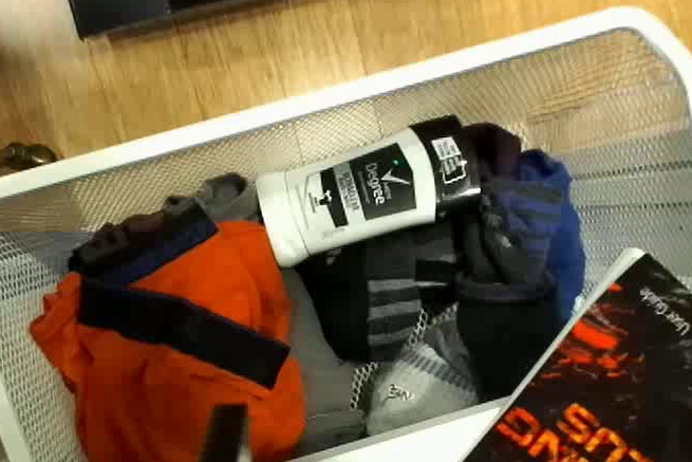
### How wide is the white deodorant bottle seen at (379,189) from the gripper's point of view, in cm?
6.0 centimetres

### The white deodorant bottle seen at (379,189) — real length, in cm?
14.5 centimetres

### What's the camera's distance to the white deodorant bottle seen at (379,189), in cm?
51.1 centimetres

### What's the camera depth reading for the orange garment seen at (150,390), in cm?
48.1 centimetres

